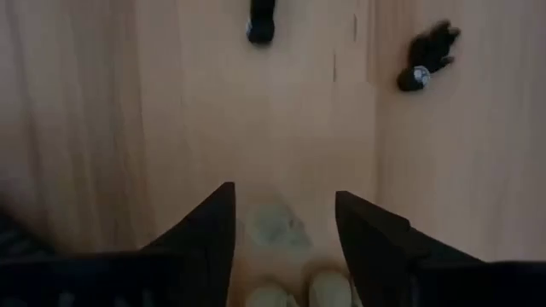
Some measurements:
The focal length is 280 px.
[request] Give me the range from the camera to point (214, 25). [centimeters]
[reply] approx. 13 centimeters
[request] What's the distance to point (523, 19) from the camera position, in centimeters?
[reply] approx. 14 centimeters
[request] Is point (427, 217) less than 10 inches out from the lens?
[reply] yes
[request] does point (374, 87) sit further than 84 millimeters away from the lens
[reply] yes
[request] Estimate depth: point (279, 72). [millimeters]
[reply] approx. 133 millimeters
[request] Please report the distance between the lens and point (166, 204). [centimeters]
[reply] approx. 14 centimeters
